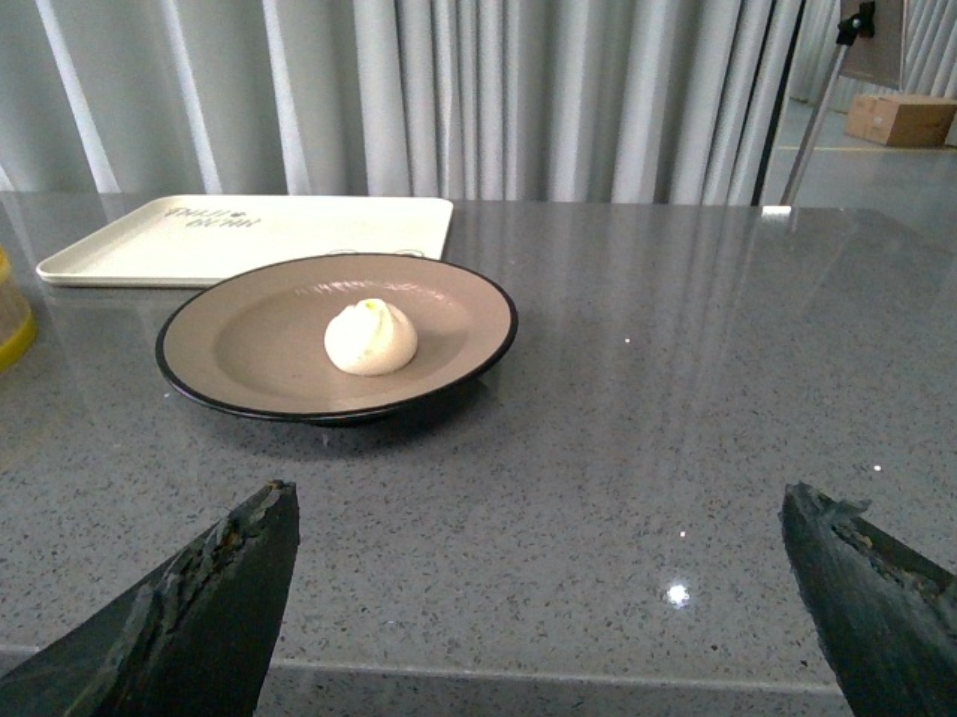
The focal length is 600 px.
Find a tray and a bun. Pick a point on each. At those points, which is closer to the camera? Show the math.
Tray: at (241, 238), depth ≈ 65.2 cm
Bun: at (371, 336), depth ≈ 35.8 cm
Compare the depths: 35.8 < 65.2
Closer to the camera: bun
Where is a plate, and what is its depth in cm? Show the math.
Pixel: (256, 344)
Edges: (157, 339), (513, 339)
Size in the image = 513 - 157 = 356 px
Real size ≈ 21.3 cm
Depth = focal length × real size / size in the image = 600 × 21.3 / 356 = 35.9 cm
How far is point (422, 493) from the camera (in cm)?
31.2
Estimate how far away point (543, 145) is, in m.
0.791
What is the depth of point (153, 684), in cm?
6.6
